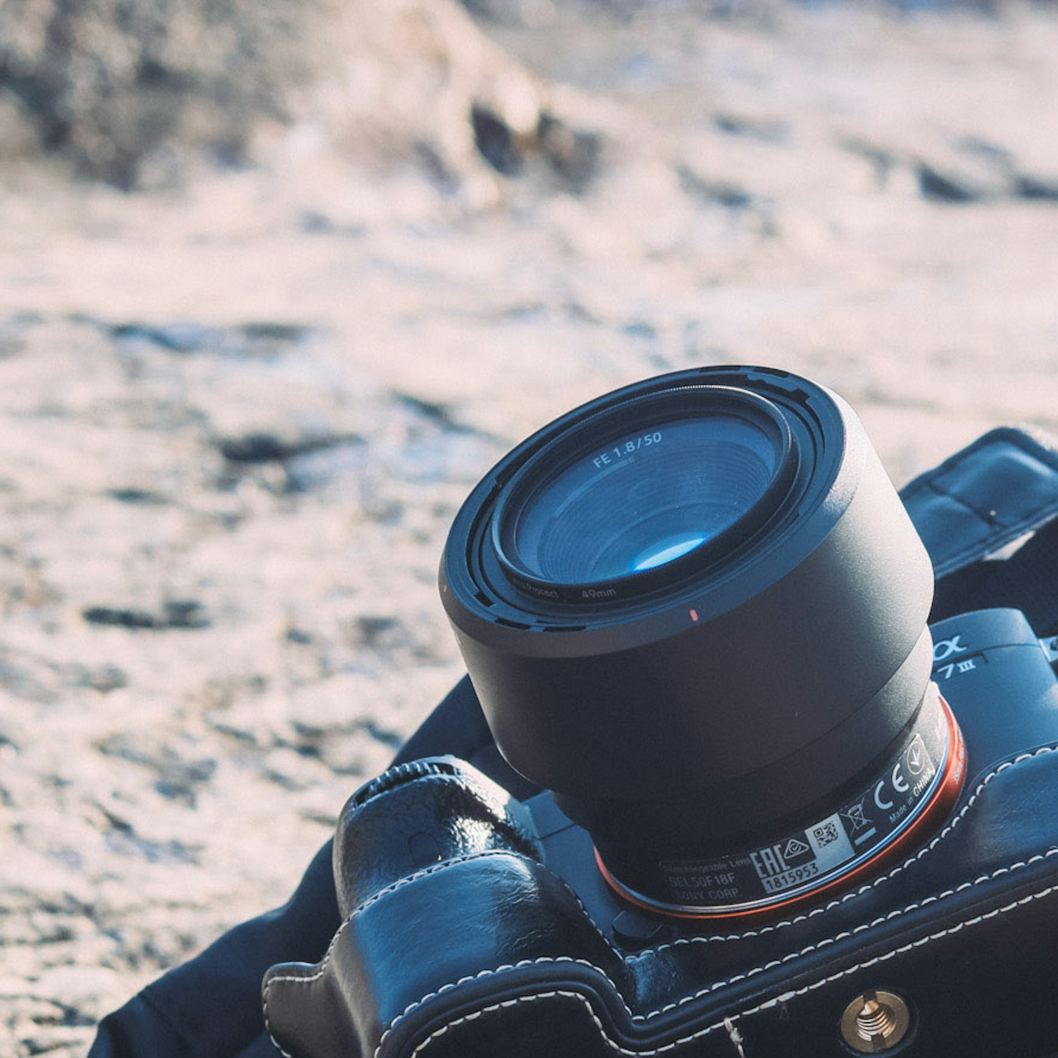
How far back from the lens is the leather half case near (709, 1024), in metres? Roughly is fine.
0.43

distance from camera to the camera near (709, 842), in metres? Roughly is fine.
0.44

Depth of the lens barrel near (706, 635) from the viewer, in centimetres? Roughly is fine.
42

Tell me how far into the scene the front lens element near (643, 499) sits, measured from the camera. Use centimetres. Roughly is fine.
46

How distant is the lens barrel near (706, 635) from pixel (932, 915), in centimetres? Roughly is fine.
5

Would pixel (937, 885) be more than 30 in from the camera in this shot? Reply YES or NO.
NO

